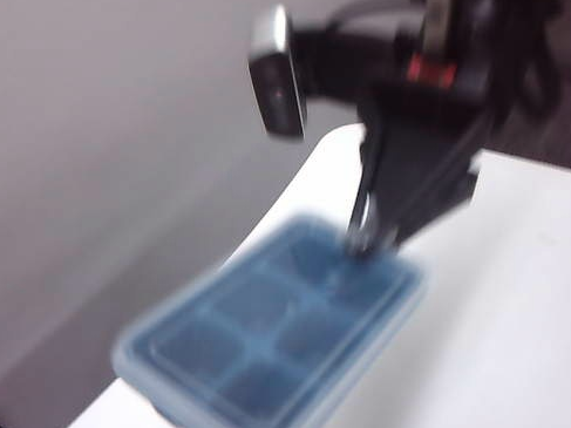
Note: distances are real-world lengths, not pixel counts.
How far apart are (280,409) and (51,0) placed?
626 millimetres

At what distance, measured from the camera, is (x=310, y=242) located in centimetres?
22.8

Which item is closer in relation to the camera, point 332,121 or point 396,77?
point 396,77

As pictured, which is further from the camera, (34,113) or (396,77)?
(34,113)

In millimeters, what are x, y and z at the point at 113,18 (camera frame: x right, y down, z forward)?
(-222, -251, 698)

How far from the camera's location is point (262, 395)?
0.503 feet

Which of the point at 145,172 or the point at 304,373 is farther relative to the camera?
the point at 145,172

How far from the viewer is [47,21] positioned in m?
0.631

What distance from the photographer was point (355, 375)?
0.552ft

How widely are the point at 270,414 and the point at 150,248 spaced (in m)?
0.777

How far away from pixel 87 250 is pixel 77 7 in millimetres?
332

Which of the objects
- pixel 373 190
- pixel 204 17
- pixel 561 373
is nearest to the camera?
pixel 373 190

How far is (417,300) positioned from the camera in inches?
8.24

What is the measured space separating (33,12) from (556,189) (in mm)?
591

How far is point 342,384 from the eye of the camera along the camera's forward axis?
0.161 metres

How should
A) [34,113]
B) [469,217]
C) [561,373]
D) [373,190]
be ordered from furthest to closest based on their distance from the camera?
[34,113]
[469,217]
[561,373]
[373,190]

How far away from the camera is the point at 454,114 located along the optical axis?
0.228 meters

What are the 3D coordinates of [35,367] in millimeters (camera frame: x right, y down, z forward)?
(-370, 228, 778)

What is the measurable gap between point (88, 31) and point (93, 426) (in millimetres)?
493

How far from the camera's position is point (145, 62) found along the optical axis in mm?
761

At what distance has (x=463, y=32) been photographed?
0.227 m

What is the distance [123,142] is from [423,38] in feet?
2.045

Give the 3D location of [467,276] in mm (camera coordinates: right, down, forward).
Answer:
(153, 53, 450)
